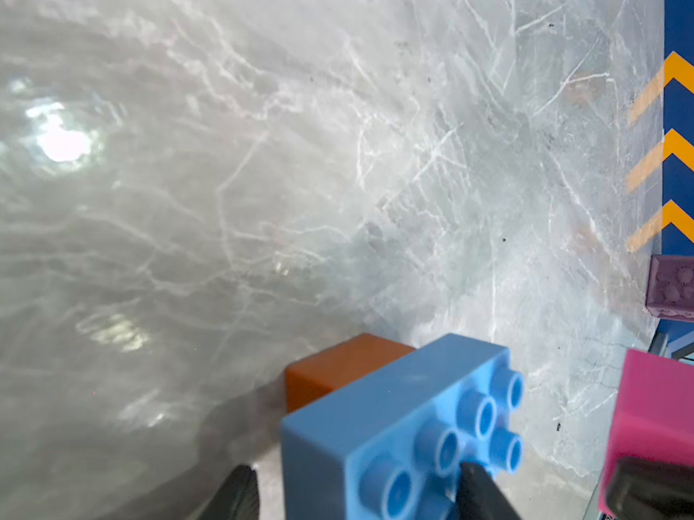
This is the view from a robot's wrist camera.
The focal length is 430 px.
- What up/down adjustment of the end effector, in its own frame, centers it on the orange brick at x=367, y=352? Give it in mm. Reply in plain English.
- 9 millimetres up.
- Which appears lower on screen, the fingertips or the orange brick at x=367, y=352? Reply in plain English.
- The fingertips are lower in the shot.
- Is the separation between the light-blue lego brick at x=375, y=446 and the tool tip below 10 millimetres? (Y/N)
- N
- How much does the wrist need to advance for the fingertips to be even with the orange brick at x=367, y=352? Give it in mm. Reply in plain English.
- Something like 31 millimetres.
